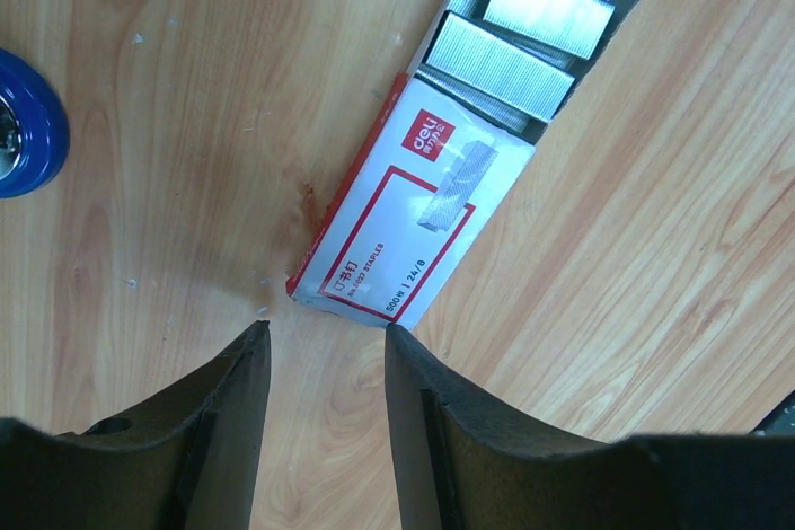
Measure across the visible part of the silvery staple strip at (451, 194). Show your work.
True span ~ 2.6 cm
Edge pixels: (429, 230), (485, 144)
Span in pixels = sqrt((485 - 429)**2 + (230 - 144)**2) = 103 px
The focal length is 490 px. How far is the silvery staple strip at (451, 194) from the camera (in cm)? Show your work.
Distance = focal length * true span / span in pixels = 490 * 2.6 / 103 = 12.4 cm
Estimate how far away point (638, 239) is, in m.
0.15
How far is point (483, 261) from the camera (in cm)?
15.2
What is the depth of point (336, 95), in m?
0.12
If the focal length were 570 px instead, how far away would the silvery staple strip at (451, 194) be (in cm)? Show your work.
Distance = focal length * true span / span in pixels = 570 * 2.6 / 103 = 14.4 cm
